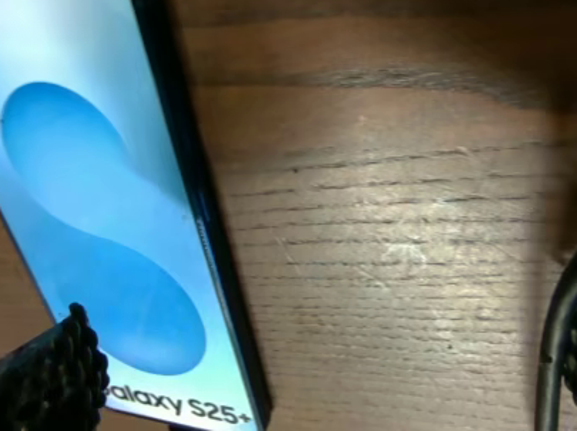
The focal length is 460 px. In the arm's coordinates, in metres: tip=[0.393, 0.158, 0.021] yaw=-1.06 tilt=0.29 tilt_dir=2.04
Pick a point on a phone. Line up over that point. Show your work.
Phone: pixel (40, 30)
Going straight down, the gripper lands at: (347, 260)
Gap right in the picture ≈ -0.071 m
Gap up in the picture ≈ 0.057 m
Picture right, in the arm's axes = (cos(yaw), sin(yaw)) = (cos(-1.06), sin(-1.06)) = (0.489, -0.872)
Picture up, in the arm's axes = (-sin(yaw), cos(yaw)) = (0.872, 0.489)
Move = gap right * picture right + gap up * picture up = -0.071 * (0.489, -0.872) + 0.057 * (0.872, 0.489) = (0.015, 0.090) m
Target = tip + move = (0.393, 0.158) + (0.015, 0.090) = (0.408, 0.248) m
Distance to move = sqrt(0.015^2 + 0.090^2) = 0.091 m
Lined up before moving (within 0.02 m)? 0.091 >= 0.02, so no
